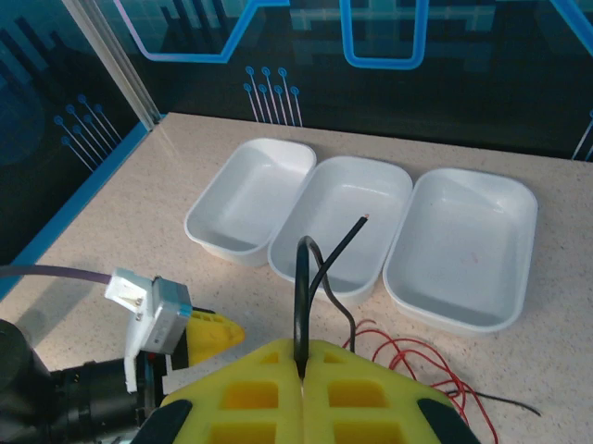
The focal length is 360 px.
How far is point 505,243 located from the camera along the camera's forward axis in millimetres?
527

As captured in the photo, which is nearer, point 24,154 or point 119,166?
point 24,154

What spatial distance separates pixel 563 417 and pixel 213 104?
32.56 inches

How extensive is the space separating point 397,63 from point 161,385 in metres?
0.572

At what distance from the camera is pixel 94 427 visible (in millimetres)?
259

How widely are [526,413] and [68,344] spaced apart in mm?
646

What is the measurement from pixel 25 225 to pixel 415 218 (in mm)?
753

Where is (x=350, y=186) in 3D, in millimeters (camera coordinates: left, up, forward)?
(-94, 70, 644)

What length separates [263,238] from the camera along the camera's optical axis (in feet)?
2.033

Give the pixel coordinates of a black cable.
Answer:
(299, 288)

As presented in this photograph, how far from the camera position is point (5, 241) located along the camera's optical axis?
0.700 m

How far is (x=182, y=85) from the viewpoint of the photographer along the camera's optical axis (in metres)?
0.834

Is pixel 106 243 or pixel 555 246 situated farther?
pixel 106 243

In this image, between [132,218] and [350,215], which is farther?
[132,218]

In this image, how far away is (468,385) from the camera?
432 millimetres

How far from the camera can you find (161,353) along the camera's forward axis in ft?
0.953

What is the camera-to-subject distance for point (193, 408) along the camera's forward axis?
0.062 m

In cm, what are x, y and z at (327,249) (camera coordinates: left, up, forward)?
(-4.7, -3.8, 58.3)
